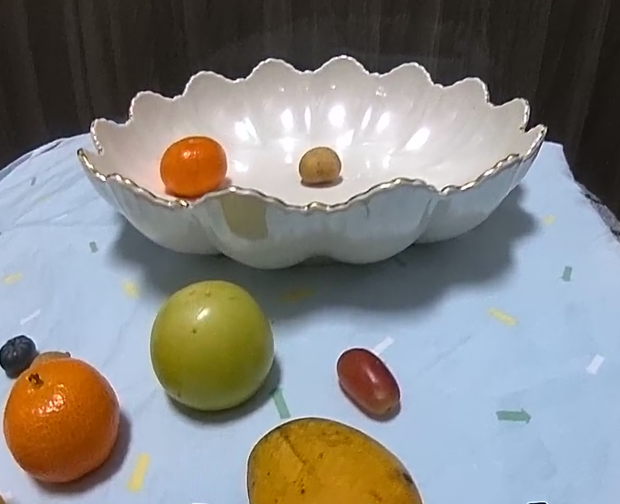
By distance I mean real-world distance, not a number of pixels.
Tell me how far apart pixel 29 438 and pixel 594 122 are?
0.72m

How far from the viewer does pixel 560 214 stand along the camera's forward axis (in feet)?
0.96

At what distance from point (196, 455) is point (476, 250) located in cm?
18.6

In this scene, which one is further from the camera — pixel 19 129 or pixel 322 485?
pixel 19 129

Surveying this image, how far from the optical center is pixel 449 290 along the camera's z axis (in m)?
0.23

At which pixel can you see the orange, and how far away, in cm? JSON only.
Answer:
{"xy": [60, 420], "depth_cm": 13.9}

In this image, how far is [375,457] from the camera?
0.401 ft

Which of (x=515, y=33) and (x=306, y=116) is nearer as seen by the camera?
(x=306, y=116)

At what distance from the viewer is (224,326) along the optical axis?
0.16 metres

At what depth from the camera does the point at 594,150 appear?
0.61 meters

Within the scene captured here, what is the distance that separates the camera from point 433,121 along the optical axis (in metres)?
0.36

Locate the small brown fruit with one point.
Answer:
[51,356]

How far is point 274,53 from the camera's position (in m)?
0.66

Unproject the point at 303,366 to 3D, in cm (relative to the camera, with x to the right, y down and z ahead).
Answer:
(-0.3, 4.7, 19.4)

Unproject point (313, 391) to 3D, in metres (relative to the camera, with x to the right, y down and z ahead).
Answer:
(0.001, 0.054, 0.182)

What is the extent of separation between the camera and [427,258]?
0.26 meters

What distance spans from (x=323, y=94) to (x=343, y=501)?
1.194ft

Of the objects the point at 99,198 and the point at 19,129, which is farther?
the point at 19,129

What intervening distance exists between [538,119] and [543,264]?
1.507 feet
